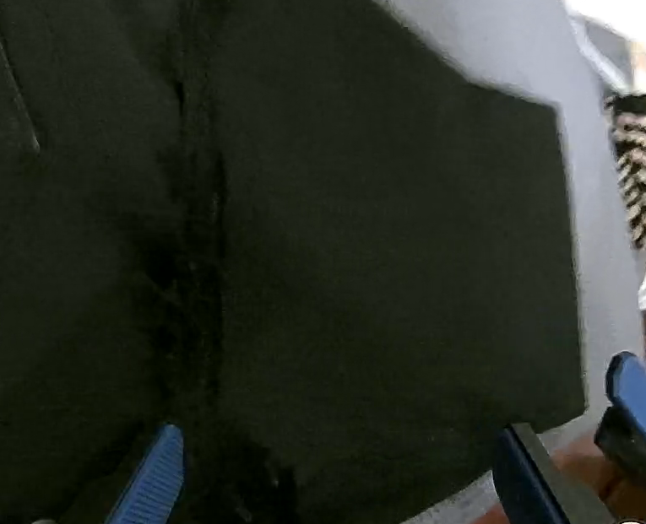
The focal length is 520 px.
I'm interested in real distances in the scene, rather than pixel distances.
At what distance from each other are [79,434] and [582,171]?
0.497 m

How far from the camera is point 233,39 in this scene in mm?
156

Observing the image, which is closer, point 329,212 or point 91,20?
point 91,20

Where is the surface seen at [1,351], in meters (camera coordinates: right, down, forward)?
(-0.073, 0.019, 0.100)

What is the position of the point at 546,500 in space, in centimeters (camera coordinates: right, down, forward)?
(4.0, 4.2, 8.0)

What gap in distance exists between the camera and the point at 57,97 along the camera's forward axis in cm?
11.7

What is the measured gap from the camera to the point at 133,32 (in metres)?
0.133

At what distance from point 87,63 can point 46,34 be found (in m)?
0.015

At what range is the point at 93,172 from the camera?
0.399 feet

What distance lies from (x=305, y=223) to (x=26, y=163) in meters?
0.083

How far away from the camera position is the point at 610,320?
1.502 feet

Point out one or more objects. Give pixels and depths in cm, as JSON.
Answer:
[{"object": "black pants", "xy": [79, 190], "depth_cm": 11.9}]

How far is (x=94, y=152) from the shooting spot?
0.122 meters

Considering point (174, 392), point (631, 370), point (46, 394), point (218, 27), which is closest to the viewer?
point (46, 394)

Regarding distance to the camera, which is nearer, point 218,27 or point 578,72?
point 218,27

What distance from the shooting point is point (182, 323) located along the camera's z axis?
132 millimetres

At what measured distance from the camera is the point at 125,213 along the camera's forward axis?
12.7 cm

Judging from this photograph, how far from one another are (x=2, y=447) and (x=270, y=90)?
0.129 m
